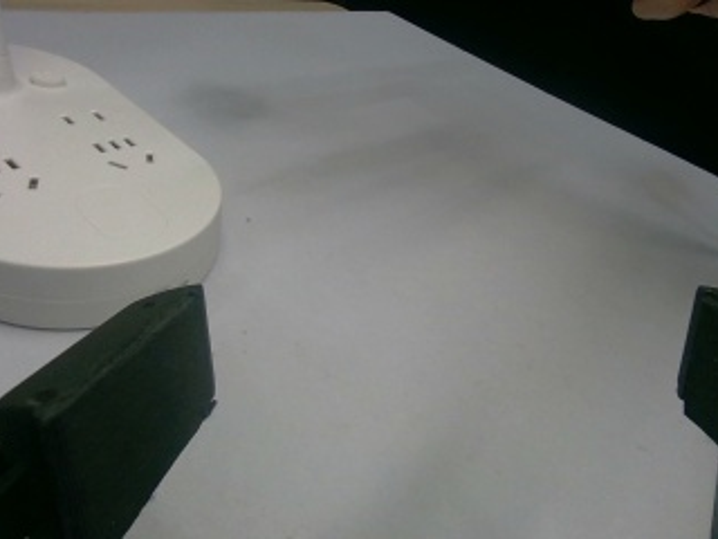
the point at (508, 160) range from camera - 384mm
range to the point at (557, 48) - 585mm
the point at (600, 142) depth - 478mm
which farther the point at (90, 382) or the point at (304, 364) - the point at (304, 364)
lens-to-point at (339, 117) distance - 361mm
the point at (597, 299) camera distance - 267mm
